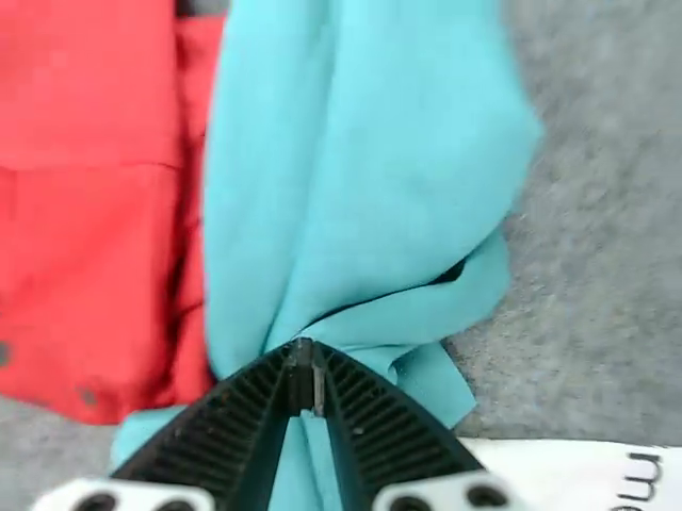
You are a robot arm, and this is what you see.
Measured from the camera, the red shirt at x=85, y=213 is 177 millimetres away.
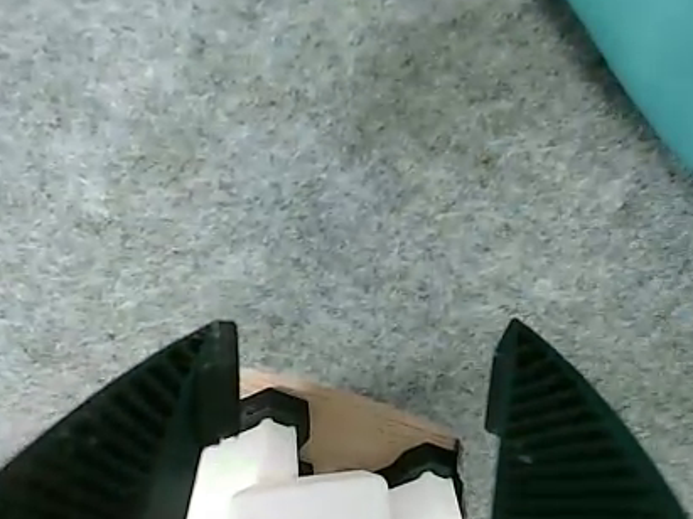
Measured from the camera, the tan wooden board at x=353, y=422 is 225 millimetres away.
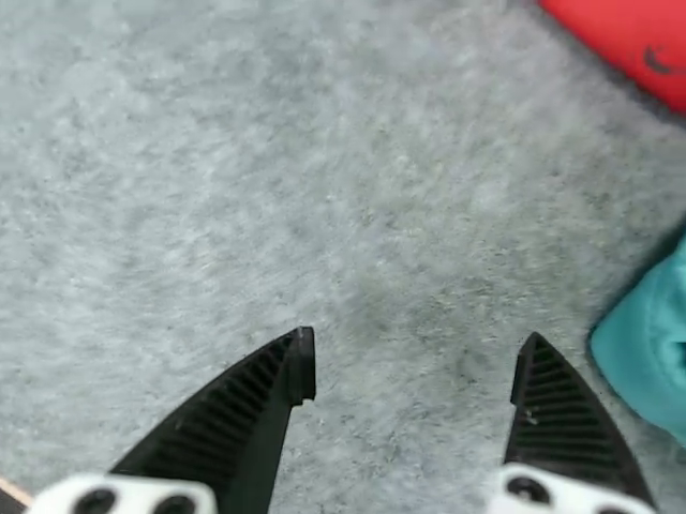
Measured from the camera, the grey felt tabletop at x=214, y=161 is 135 millimetres away.
